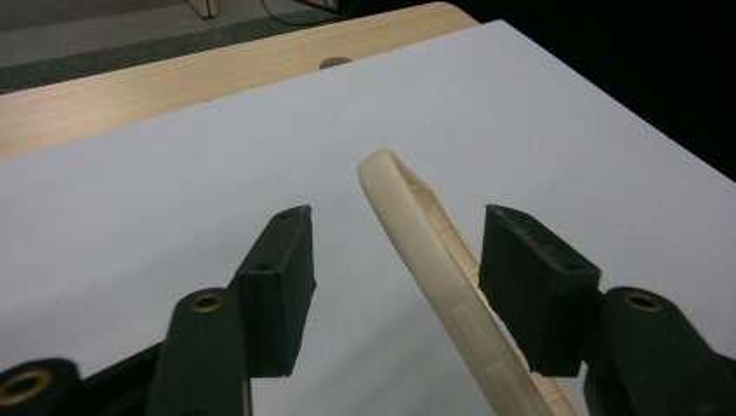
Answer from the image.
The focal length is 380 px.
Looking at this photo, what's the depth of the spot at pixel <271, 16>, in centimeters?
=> Roughly 153.4 centimeters.
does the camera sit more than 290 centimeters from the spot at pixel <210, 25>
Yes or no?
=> no
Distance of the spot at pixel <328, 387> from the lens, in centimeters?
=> Approximately 20.6 centimeters.
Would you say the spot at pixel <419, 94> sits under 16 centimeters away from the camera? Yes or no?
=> no
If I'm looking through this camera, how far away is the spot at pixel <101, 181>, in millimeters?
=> Around 252 millimeters.
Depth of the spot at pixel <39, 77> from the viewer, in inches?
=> It's about 44.4 inches away.
